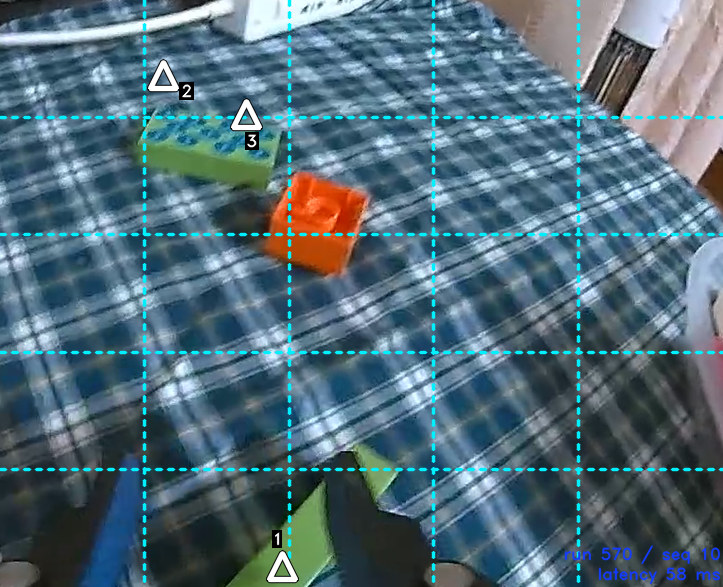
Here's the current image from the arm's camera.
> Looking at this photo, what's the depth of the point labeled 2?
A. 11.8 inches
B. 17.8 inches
A
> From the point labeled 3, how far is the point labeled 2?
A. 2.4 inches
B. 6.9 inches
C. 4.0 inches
A
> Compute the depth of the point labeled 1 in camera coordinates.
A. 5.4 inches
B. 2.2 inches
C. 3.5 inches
A
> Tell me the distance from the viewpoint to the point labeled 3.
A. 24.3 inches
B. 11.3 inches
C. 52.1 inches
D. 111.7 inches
B
